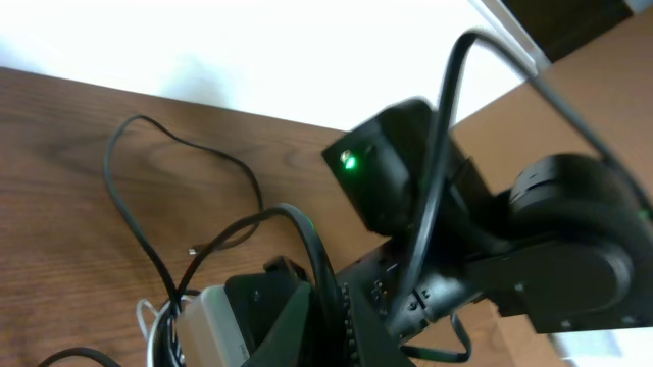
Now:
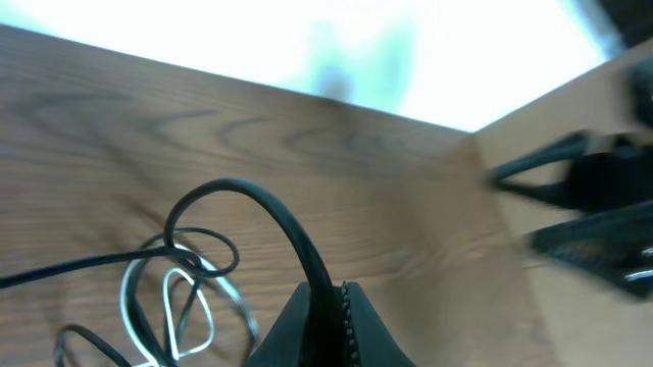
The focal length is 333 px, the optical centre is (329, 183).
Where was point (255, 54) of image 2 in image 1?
[178, 71]
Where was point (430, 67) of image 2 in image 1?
[367, 82]
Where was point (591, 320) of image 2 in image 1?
hidden
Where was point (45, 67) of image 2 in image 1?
out of view
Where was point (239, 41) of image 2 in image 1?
[157, 58]
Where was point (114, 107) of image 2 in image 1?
[4, 131]
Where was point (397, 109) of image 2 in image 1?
[341, 124]
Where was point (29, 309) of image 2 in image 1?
out of view
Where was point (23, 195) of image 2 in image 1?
out of view
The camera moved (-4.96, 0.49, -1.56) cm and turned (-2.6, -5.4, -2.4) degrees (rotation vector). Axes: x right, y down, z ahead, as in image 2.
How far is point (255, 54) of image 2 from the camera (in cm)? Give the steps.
In image 1: (178, 71)
Lens distortion: small
Without the rotation = (178, 71) rotated by (2.6, 5.4, 2.4) degrees = (217, 53)
Disparity in x = 217 − 255 = -38 px
Pixels from centre = 217 − 329 = -112 px
Depth = (focal length × move right − pixels from centre × move ahead) ÷ disparity = (333 × (-4.96) − (-112) × (-1.56)) ÷ (-38) = (-1651.68 − 174.72) ÷ (-38) = -1826.4 ÷ (-38) = 48.1 cm
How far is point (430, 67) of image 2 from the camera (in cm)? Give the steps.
In image 1: (367, 82)
Lens distortion: small
Without the rotation = (367, 82) rotated by (2.6, 5.4, 2.4) degrees = (405, 66)
Disparity in x = 405 − 430 = -25 px
Pixels from centre = 405 − 329 = 76 px
Depth = (focal length × move right − pixels from centre × move ahead) ÷ disparity = (333 × (-4.96) − 76 × (-1.56)) ÷ (-25) = (-1651.68 − (-118.56)) ÷ (-25) = -1533.12 ÷ (-25) = 61.3 cm
